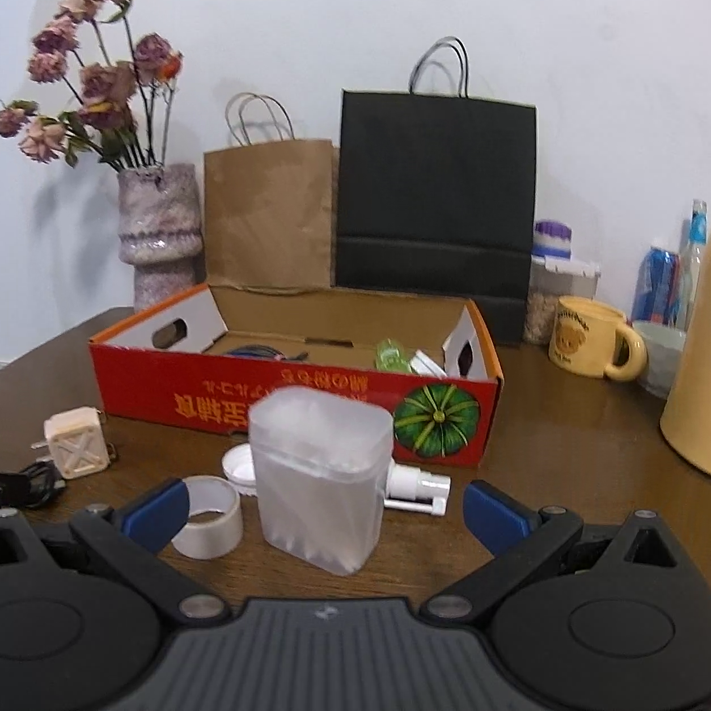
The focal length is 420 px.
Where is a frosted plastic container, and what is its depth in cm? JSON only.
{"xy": [320, 478], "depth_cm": 18.0}
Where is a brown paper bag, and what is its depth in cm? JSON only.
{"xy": [269, 212], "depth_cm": 56.3}
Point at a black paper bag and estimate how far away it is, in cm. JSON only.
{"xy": [436, 200], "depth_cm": 47.8}
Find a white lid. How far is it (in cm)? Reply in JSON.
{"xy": [238, 467], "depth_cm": 26.5}
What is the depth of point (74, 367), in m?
0.45
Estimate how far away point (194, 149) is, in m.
0.60
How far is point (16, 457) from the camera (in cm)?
28.1
